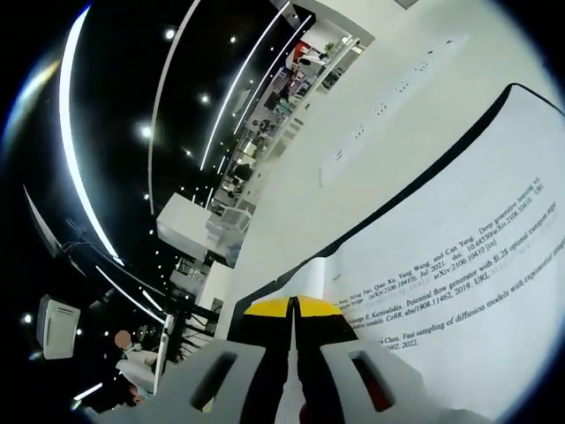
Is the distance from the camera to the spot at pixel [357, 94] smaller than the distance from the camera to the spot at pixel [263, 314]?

No

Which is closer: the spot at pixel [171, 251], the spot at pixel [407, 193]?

spot at pixel [407, 193]

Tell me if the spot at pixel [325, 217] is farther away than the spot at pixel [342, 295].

Yes

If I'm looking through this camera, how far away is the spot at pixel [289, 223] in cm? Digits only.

27.7

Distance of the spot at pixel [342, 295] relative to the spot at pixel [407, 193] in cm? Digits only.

7.2

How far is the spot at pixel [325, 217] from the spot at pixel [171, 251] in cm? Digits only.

514.8

